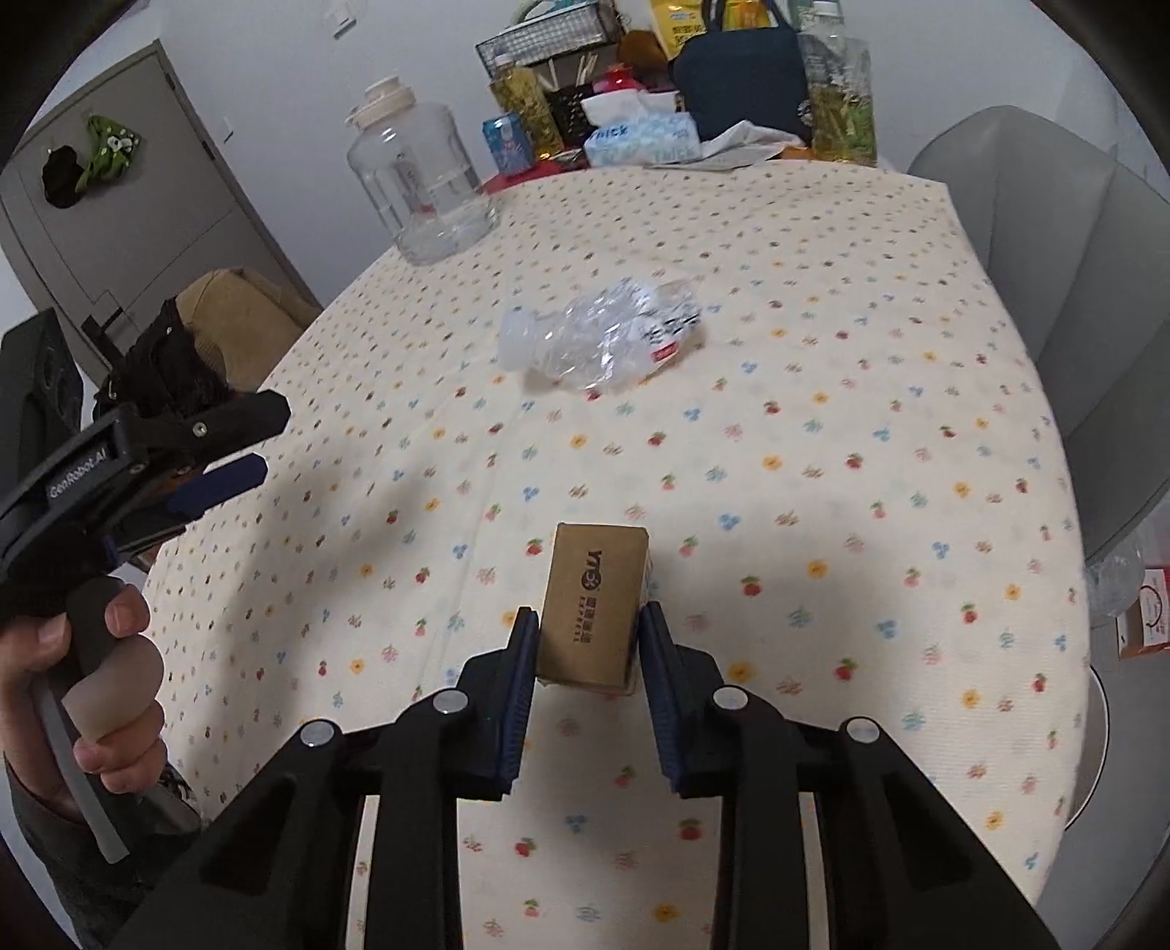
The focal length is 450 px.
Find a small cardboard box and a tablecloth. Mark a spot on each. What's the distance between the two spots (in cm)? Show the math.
Small cardboard box: at (594, 606), depth ~ 11.4 cm
Tablecloth: at (840, 365), depth ~ 19.5 cm
Offset in the image plane ~ 16.0 cm
Depth offset = 19.5 - 11.4 = 8.1 cm
Straight-line distance = sqrt(offset in the image plane**2 + depth offset**2) = sqrt(16.0**2 + 8.1**2) = 17.9 cm
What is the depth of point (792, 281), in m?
0.243
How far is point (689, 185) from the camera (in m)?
0.376
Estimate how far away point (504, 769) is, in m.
0.065
